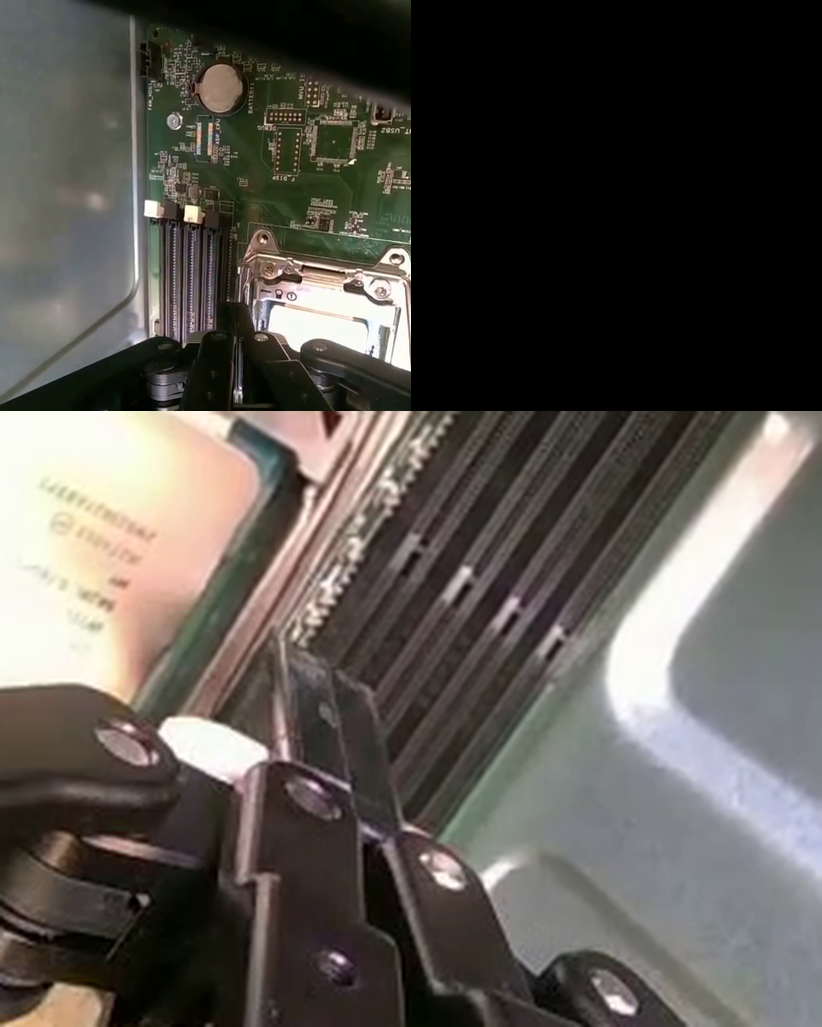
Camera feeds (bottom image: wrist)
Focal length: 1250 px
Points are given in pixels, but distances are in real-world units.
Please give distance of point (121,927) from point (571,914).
9.2cm

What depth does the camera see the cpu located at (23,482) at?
12.6cm

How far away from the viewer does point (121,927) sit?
10.5cm

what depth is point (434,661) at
17.7cm

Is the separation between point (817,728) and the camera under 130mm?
no

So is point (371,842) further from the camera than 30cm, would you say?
no

